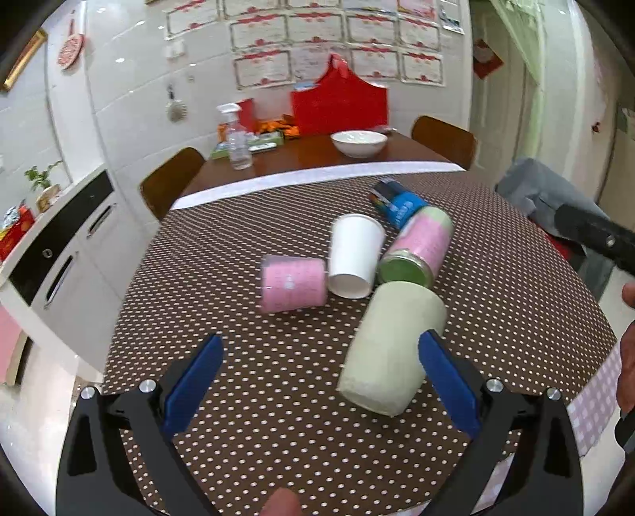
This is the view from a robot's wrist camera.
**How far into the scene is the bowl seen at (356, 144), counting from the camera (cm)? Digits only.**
62.6

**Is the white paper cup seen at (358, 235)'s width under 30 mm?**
Nope

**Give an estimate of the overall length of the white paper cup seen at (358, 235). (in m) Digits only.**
0.107

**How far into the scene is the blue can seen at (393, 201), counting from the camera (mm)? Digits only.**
363

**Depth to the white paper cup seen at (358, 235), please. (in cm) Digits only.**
29.2

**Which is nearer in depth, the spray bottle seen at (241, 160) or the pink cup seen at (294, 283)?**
pink cup

